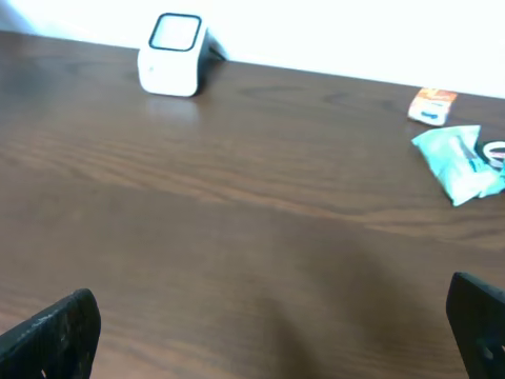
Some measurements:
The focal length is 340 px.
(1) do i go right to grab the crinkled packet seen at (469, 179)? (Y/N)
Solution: Y
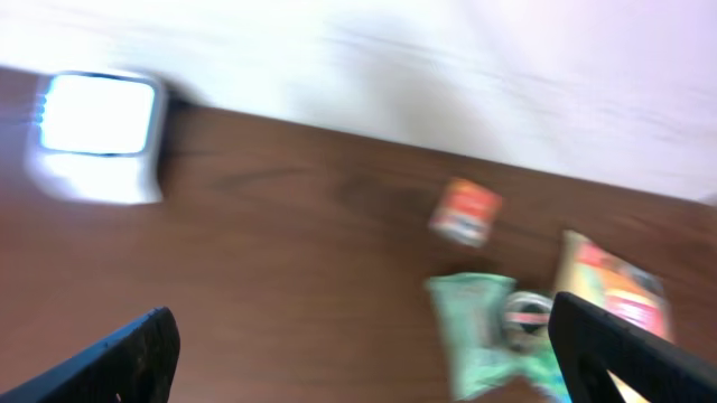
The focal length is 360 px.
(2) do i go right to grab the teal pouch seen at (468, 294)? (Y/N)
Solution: Y
